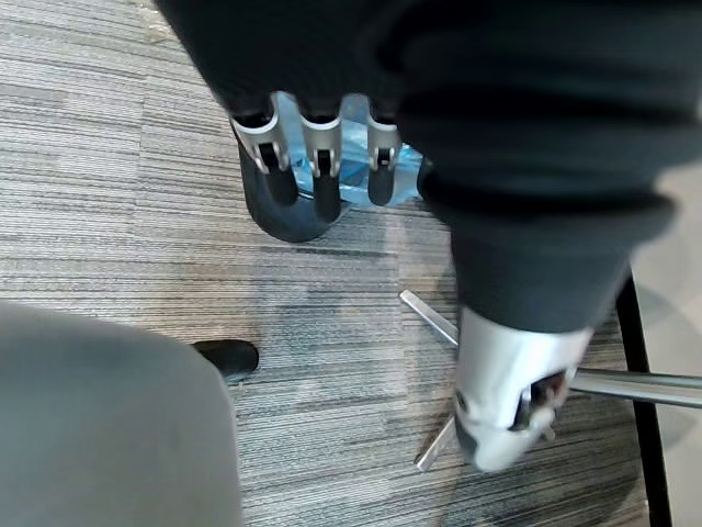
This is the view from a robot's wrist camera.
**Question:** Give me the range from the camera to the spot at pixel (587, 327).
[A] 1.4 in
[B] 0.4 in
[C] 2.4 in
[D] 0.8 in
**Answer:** [C]

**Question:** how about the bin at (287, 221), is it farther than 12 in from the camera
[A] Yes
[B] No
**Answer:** [A]

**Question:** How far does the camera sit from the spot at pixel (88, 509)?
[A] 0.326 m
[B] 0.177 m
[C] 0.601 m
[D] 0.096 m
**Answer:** [D]

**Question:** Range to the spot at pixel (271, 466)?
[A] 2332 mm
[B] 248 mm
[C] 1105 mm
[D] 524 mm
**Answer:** [D]

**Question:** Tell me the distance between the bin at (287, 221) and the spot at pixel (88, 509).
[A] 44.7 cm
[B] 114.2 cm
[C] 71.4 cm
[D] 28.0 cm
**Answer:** [A]

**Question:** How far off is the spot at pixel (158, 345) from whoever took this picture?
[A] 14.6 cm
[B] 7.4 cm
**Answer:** [A]

